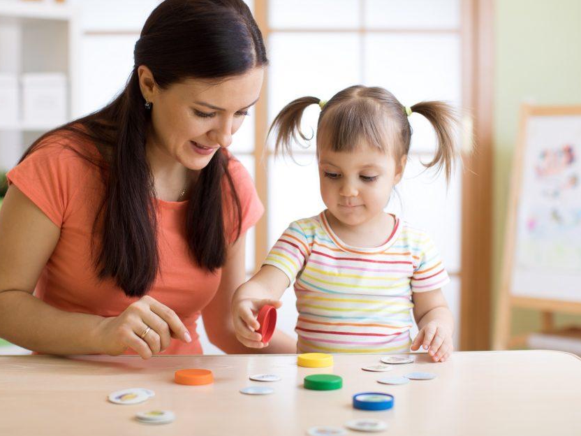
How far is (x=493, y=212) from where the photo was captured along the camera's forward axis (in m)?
3.46

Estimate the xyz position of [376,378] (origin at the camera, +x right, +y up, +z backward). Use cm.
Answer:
(12, -23, -104)

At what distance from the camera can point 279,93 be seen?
11.6 ft

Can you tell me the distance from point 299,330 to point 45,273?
0.50 meters

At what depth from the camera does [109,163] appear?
53.5 inches

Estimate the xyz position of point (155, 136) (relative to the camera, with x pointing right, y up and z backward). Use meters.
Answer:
(-0.26, 0.16, -1.42)

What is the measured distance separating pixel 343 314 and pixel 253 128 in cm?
228

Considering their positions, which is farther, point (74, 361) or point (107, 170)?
point (107, 170)

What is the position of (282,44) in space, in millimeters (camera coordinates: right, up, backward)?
(-39, 833, -3537)

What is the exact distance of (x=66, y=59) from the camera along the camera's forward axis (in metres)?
3.03

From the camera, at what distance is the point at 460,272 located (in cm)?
354

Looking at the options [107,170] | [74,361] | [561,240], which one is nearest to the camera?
[74,361]

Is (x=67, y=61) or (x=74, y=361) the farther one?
(x=67, y=61)

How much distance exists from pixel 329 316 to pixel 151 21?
0.62 metres

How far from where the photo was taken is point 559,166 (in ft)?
9.69

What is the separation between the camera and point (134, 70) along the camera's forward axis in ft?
4.43

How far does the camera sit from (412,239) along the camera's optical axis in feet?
4.56

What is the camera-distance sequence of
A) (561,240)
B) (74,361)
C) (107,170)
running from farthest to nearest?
1. (561,240)
2. (107,170)
3. (74,361)

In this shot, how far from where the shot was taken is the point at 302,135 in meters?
1.45

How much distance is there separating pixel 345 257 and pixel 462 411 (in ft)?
1.64

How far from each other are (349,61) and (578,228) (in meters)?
1.32

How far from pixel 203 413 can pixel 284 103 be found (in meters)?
2.76

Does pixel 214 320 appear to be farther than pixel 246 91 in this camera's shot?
Yes
